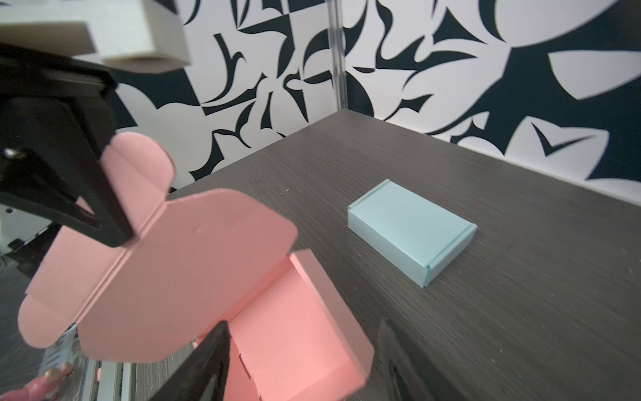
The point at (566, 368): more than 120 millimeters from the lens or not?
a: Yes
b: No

a

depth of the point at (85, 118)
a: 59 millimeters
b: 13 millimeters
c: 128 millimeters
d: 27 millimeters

c

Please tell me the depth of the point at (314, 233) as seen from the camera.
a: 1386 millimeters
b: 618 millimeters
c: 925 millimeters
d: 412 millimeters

d

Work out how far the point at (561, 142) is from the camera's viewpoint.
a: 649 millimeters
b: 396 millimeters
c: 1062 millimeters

b

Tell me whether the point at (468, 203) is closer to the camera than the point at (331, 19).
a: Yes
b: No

a

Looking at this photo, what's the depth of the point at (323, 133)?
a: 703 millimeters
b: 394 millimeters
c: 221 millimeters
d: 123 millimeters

a

